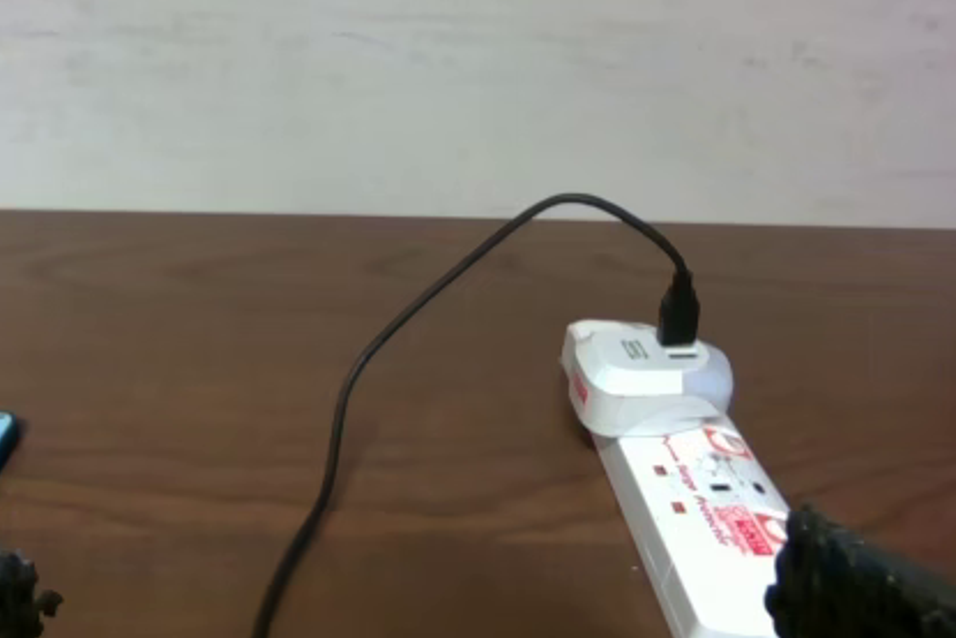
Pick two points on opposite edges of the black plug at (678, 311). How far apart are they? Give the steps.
Actual size ≈ 3.2 cm
Edge pixels: (675, 343), (684, 272)
Size in the image = √((684 − 675)² + (343 − 272)²) = 72 px
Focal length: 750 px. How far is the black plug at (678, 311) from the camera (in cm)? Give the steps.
Distance from the camera = focal length × actual size ÷ size in the image = 750 × 3.2 ÷ 72 = 33.3 cm
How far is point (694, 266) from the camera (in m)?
0.55
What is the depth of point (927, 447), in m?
0.38
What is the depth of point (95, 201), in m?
0.61
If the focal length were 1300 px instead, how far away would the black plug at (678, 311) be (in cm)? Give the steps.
Distance from the camera = focal length × actual size ÷ size in the image = 1300 × 3.2 ÷ 72 = 57.8 cm
